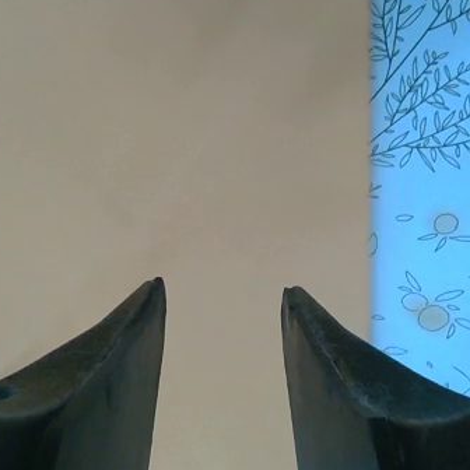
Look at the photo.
How far must the end effector move forward until its tips are level with the sheet at x=58, y=101 in cm?
Answer:
Approx. 11.2 cm.
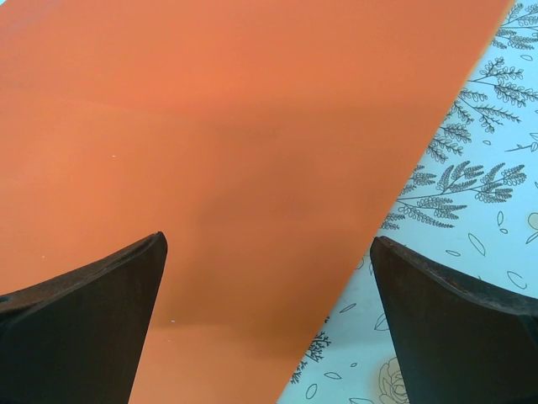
How far must the end effector move forward until its tips are level with the orange paper at x=211, y=143 in cm?
Answer:
Approx. 6.6 cm.
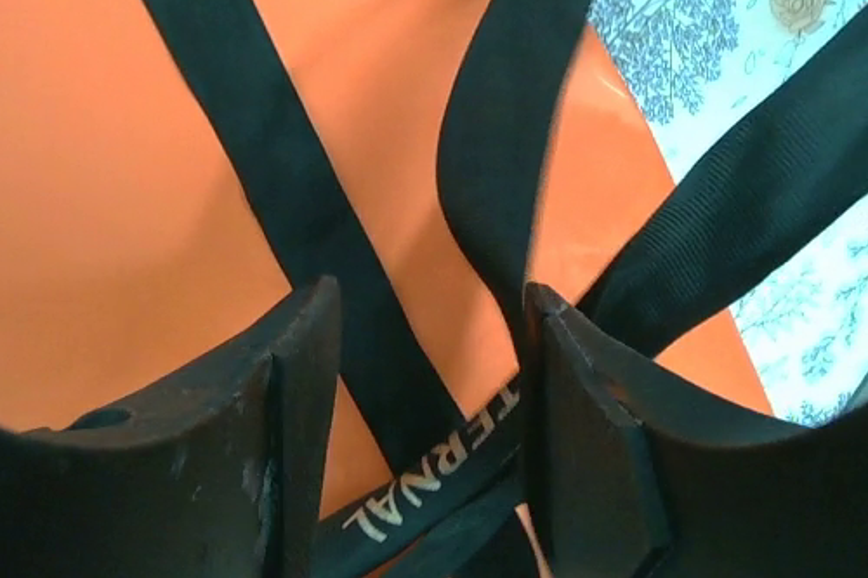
How far must the end effector move forward until its tips are level with the paper at x=51, y=51 in cm?
Answer:
Approx. 4.8 cm.
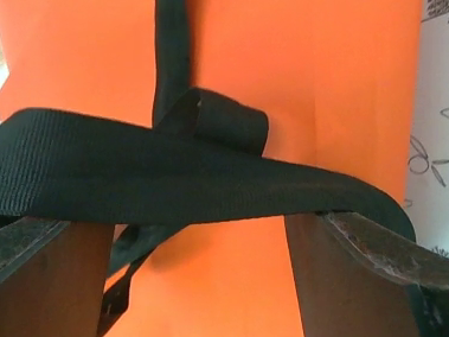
How far must the end effector move forward until its tips are level with the small knot at x=225, y=120 in cm?
Answer:
Approx. 1.5 cm.
